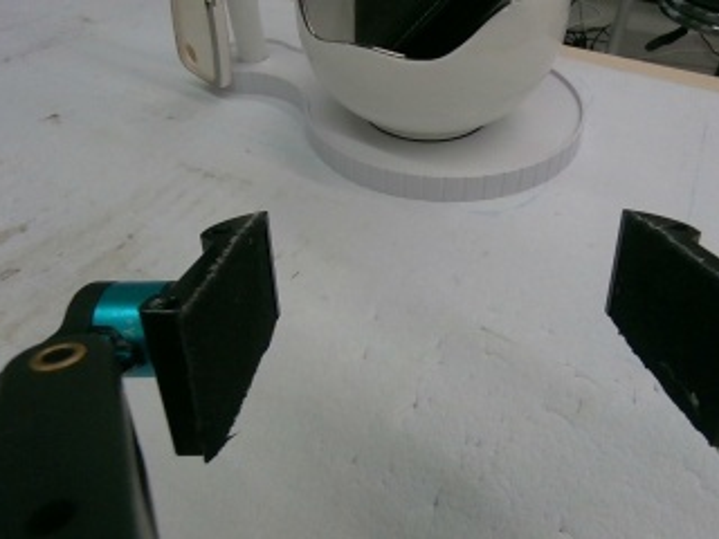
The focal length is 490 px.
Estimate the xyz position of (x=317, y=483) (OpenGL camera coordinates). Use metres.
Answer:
(-0.012, -0.064, -0.148)

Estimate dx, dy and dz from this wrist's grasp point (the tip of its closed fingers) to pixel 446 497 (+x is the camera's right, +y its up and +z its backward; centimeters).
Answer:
(0.6, -6.0, -3.0)

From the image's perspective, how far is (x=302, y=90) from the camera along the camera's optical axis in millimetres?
303

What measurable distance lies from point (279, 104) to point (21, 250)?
0.164 meters

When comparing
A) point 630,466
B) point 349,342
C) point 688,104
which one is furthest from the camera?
point 688,104

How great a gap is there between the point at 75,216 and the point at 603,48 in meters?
1.918

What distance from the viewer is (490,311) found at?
0.190 metres

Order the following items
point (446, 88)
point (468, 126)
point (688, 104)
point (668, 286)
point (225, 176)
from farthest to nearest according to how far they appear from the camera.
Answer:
point (688, 104)
point (225, 176)
point (468, 126)
point (446, 88)
point (668, 286)

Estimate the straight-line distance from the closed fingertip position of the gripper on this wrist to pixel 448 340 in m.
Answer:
0.075

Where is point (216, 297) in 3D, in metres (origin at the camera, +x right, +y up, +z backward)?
(-0.024, -0.005, -0.084)

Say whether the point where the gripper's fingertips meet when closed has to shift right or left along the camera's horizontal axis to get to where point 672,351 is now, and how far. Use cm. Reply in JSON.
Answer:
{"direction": "right", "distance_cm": 3.9}

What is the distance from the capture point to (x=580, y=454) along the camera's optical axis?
146mm

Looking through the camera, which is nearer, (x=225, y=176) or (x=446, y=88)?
(x=446, y=88)

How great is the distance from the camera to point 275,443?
0.520 feet

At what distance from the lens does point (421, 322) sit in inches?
7.42

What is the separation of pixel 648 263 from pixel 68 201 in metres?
0.266

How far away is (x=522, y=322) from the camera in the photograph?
185 millimetres

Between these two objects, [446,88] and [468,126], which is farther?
[468,126]

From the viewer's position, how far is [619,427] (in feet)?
0.494

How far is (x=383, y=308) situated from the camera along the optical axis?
19.5 centimetres

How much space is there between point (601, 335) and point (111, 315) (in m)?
0.163

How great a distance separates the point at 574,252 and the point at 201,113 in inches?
9.42

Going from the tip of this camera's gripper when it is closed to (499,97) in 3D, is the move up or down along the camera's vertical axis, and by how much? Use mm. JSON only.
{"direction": "up", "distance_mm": 86}

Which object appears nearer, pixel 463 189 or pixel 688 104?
pixel 463 189

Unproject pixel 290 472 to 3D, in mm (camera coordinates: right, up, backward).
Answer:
(-21, -62, -151)

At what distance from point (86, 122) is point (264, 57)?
0.118m

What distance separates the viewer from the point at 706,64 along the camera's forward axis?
163.3cm
